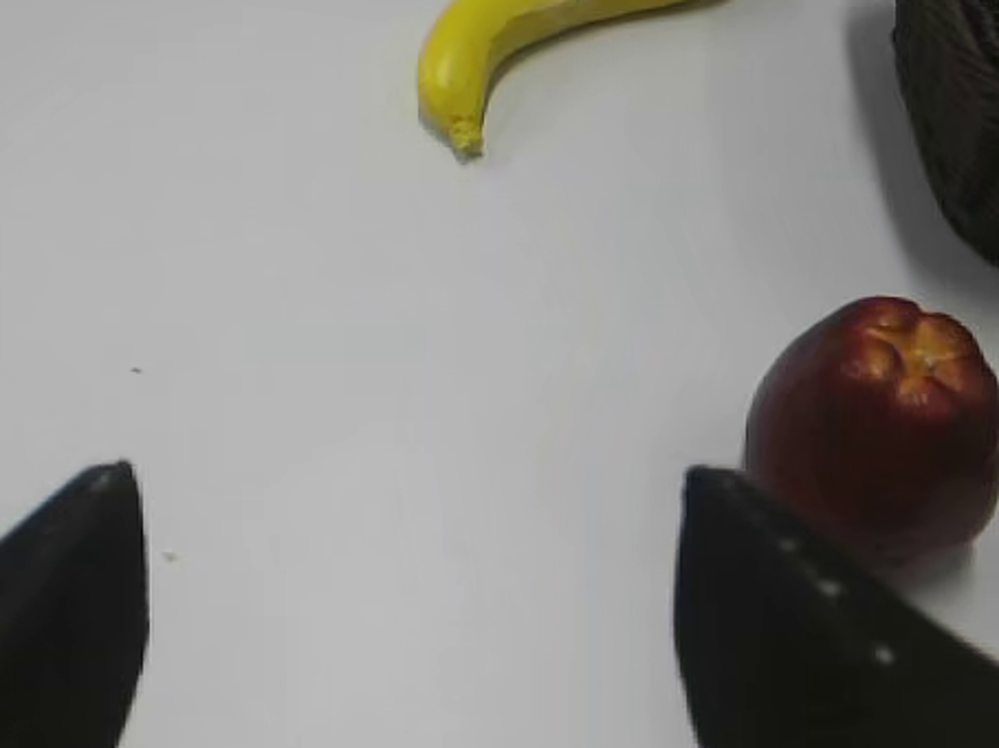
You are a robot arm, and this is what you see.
**Question:** Should you shift left or right to be lined up with the apple? Answer in a sentence.
**Answer:** For alignment with the apple, the direction of travel is right.

**Question:** At what distance from the camera does the apple appear (millimetres)? Answer in a sentence.
**Answer:** From where the picture was taken, the apple is about 307 mm away.

